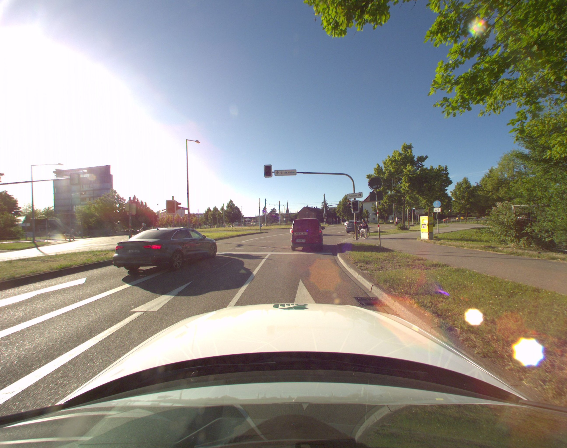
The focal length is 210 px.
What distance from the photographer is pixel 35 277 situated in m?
5.97

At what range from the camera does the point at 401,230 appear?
24794 millimetres

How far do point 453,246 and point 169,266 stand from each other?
1219 cm

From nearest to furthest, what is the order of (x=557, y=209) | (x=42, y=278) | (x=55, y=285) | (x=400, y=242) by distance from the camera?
(x=55, y=285)
(x=42, y=278)
(x=557, y=209)
(x=400, y=242)

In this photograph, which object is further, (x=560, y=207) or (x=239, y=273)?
(x=560, y=207)

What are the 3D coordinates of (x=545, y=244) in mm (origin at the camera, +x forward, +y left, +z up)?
(8710, -10611, -897)

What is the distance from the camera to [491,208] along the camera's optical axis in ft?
43.0

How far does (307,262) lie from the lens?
8.07 m

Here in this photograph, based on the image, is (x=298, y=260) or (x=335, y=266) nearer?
(x=335, y=266)

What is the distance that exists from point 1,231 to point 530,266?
273 ft

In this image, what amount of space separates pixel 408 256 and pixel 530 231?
6754mm

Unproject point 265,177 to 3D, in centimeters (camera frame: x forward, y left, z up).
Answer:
(1655, 172, 349)

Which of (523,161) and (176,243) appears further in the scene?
(523,161)

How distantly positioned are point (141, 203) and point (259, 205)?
6032cm

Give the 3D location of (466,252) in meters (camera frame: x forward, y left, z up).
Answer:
(8.24, -6.93, -1.14)

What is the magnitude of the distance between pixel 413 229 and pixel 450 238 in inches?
523

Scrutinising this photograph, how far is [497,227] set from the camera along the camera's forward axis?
10.5m

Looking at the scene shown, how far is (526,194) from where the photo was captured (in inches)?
350

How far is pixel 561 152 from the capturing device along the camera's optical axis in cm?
549

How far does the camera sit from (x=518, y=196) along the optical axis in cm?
940

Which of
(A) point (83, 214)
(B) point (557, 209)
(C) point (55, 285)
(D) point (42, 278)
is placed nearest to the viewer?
(C) point (55, 285)

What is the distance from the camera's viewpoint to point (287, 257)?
30.4 ft

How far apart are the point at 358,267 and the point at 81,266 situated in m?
9.31
